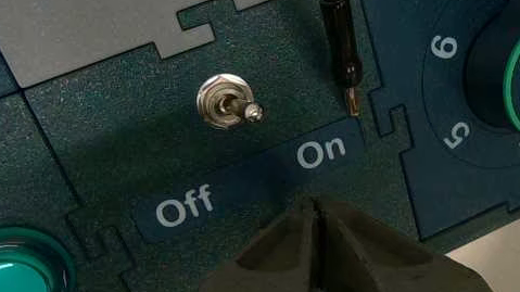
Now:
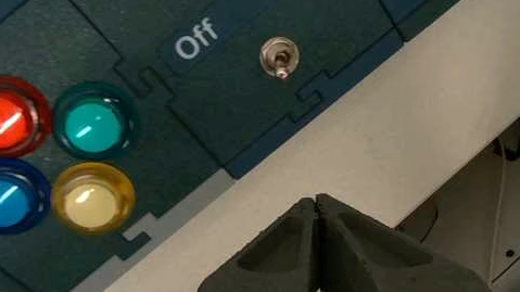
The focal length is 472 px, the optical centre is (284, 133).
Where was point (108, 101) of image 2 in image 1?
[40, 257]
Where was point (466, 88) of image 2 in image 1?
hidden
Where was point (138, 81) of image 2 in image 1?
[91, 239]
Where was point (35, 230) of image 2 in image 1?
out of view
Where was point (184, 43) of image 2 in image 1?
[167, 208]
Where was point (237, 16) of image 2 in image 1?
[244, 191]
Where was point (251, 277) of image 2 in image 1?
on the gripper
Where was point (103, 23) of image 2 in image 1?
[71, 159]
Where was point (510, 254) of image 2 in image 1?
out of view
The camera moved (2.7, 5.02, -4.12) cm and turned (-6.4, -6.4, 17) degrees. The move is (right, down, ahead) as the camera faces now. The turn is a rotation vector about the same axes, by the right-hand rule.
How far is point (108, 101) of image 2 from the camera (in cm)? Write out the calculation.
In image 1: (40, 257)
Lens distortion: small
Without the rotation = (40, 257) rotated by (6.4, 6.4, -17) degrees = (144, 252)
Shift in y = 252 - 101 = 151 px
Pixels from centre = 252 - 133 = 119 px
Depth = (focal length * move down - pixels from centre * move ahead) / shift = (472 * 5.02 - 119 * (-4.12)) / 151 = (2369.44 - (-490.28)) / 151 = 2859.72 / 151 = 18.9 cm
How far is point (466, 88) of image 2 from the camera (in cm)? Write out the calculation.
In image 1: hidden, so can't triangulate
Estimated depth: about 33.3 cm
